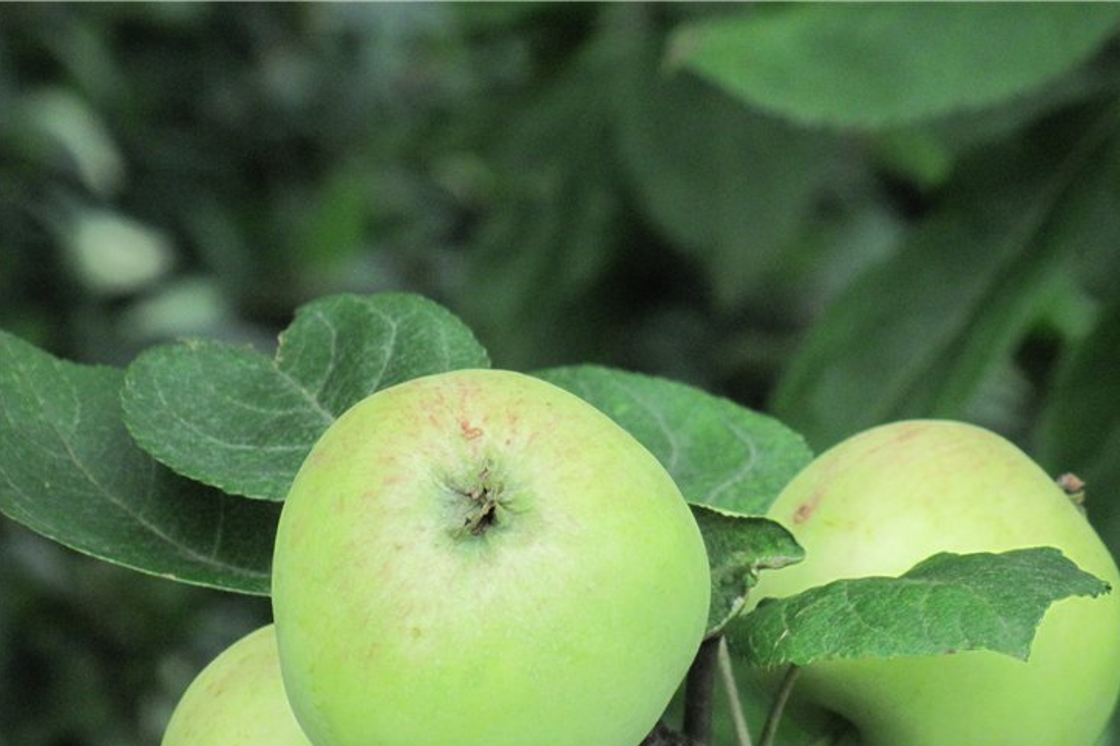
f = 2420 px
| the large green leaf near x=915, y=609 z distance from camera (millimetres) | 342 |
